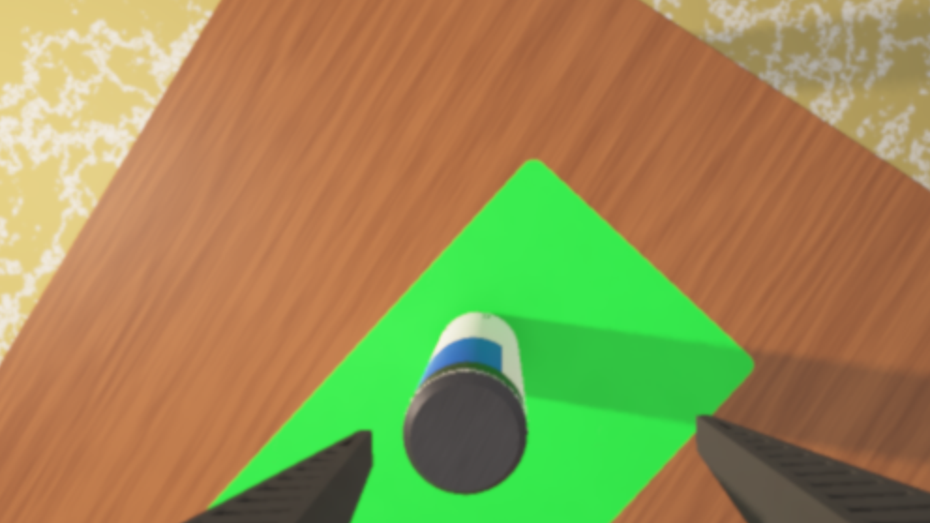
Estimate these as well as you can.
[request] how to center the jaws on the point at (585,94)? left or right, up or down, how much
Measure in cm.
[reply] right: 4.9 cm and up: 15.1 cm
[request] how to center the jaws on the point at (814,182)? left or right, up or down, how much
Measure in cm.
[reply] right: 20.6 cm and up: 9.2 cm
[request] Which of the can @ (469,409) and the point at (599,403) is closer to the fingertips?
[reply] the can @ (469,409)
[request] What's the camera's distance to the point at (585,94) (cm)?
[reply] ~33.2 cm
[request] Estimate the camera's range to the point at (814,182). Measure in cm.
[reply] ~33.7 cm
